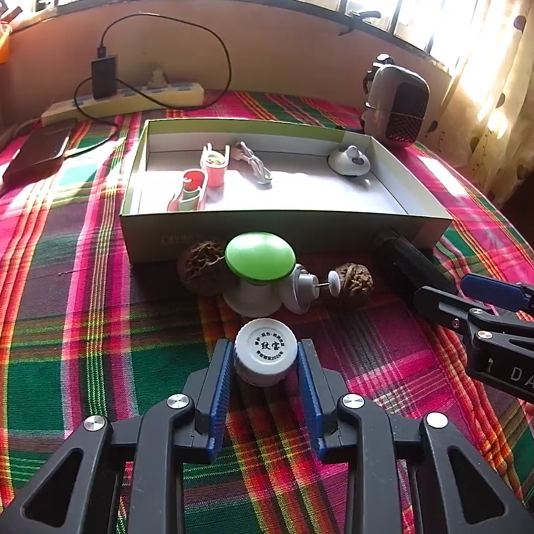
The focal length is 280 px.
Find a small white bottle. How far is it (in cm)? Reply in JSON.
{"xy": [266, 351], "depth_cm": 11.2}
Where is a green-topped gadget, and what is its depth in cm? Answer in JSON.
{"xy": [261, 259], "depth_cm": 12.9}
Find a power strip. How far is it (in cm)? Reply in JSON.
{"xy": [136, 100], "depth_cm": 31.6}
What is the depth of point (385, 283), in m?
0.178
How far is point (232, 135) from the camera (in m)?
0.243
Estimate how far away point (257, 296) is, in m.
0.140
